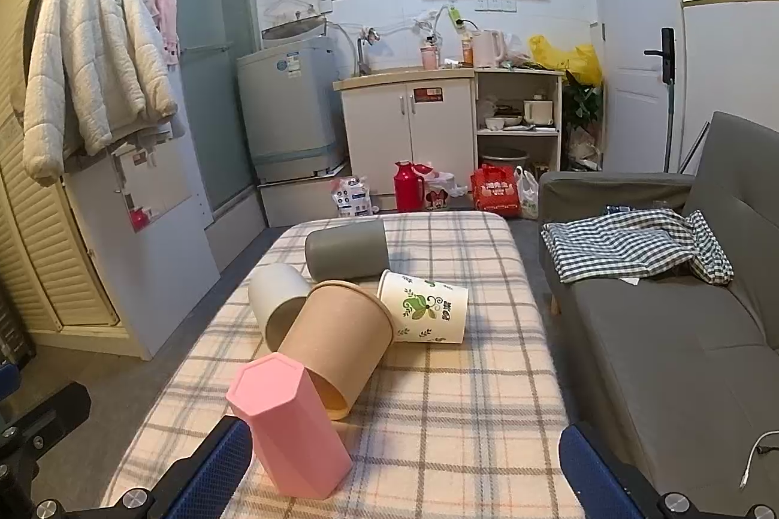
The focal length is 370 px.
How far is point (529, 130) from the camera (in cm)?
178.8
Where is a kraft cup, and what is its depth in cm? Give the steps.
Location: (342, 332)
Edge pixels: (295, 322), (373, 369)
Span in pixels = √((373 - 295)² + (369 - 322)²) = 91 px
Real span ≈ 7.4 cm
Depth = focal length · real span / span in pixels = 370 · 7.4 / 91 = 30.1 cm
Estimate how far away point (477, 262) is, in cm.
48.7
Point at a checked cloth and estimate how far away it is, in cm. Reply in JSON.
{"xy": [642, 243], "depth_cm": 81.3}
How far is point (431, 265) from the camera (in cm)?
49.3
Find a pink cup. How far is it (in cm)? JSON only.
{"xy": [272, 394], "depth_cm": 19.9}
